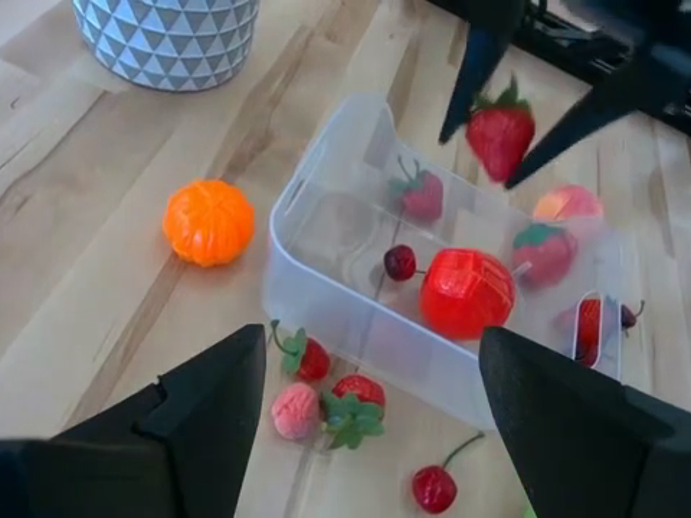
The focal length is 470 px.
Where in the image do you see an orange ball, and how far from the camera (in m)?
(208,223), 0.261 m

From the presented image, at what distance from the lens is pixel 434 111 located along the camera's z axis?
0.436 metres

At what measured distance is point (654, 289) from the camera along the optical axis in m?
0.411

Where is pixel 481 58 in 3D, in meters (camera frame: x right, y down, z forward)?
(0.062, -0.092, 0.216)

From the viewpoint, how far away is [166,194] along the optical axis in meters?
0.301

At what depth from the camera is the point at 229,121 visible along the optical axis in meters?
0.350

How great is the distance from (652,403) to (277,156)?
31.0cm

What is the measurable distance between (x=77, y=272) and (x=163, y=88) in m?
0.155

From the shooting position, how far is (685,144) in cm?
56.1

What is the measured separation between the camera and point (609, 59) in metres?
0.561

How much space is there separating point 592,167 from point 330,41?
28.8cm

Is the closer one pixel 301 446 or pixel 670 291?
pixel 301 446

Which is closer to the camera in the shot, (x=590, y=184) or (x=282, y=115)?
(x=282, y=115)

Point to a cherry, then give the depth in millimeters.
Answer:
[402,262], 312 millimeters

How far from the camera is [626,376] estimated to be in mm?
351

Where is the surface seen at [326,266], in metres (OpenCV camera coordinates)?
(-0.013, 0.005, 0.313)

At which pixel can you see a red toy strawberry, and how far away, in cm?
(503, 137), 22.4 cm

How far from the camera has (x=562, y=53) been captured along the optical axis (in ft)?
1.789

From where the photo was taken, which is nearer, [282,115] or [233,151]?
[233,151]

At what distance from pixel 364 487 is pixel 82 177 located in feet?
0.822
